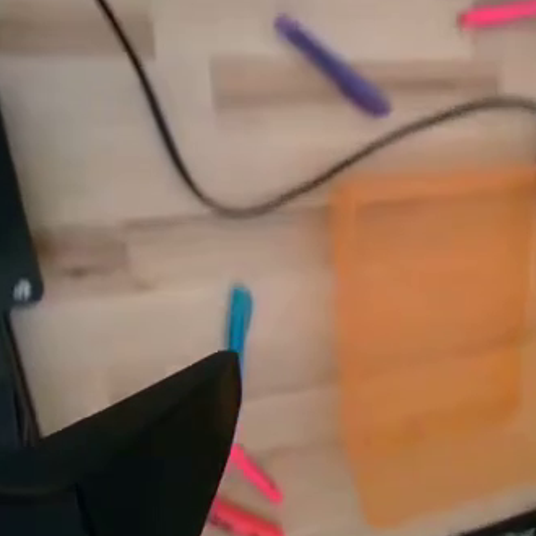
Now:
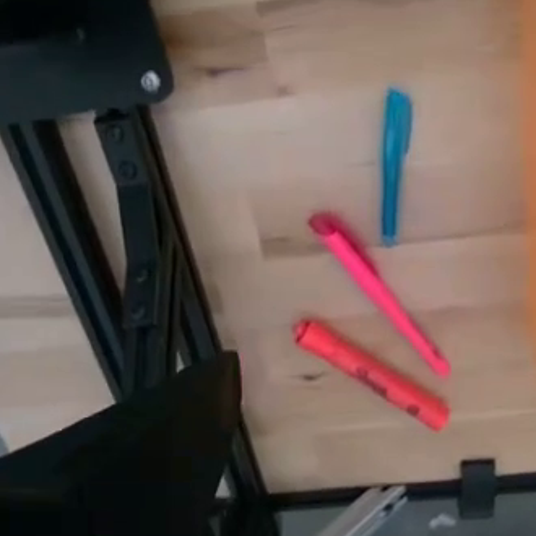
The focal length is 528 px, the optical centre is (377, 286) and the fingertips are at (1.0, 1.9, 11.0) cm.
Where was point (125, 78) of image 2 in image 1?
out of view
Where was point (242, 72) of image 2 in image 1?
[105, 273]
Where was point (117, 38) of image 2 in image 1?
out of view
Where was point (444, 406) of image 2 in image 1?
[279, 529]
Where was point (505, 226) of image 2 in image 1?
[320, 382]
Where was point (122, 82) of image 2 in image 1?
out of view
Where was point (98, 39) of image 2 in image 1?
out of view
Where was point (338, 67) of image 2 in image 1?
[191, 270]
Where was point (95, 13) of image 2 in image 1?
out of view
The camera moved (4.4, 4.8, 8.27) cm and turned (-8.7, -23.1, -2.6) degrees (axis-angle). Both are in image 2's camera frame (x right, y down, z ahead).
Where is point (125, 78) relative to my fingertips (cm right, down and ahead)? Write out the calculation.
In image 1: out of view, so can't triangulate
Depth ≈ 25.3 cm
Right of the camera = (x - centre x) × depth / focal length = (125 - 377) × 25.3 / 528 = -12.1 cm
Down from the camera = (y - centre y) × depth / focal length = (78 - 286) × 25.3 / 528 = -10.0 cm
Offset = (right, down, depth) - fingertips = (-12.1, -10.0, 25.3) - (1.0, 1.9, 11.0) = (-13.1, -11.9, 14.3) cm
Between the fingers? no
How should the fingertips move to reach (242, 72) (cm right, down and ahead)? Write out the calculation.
In image 1: (105, 273)
Lens distortion: small
With the camera's turn undone = (105, 273) rotated by (8.7, 23.1, 2.6) degrees = (339, 190)
Disparity in y = 190 - 72 = 118 px
Pixels from centre = 190 - 286 = -96 px
Depth = (focal length × move down - pixels from centre × move ahead) / disparity = (528 × 4.8 - (-96) × 8.27) / 118 = (2534.4 - (-793.92)) / 118 = 3328.32 / 118 = 28.2 cm
Right of the camera = (x - centre x) × depth / focal length = (242 - 377) × 28.2 / 528 = -7.2 cm
Down from the camera = (y - centre y) × depth / focal length = (72 - 286) × 28.2 / 528 = -11.4 cm
Offset = (right, down, depth) - fingertips = (-7.2, -11.4, 28.2) - (1.0, 1.9, 11.0) = (-8.2, -13.3, 17.2) cm
Between the fingers? no
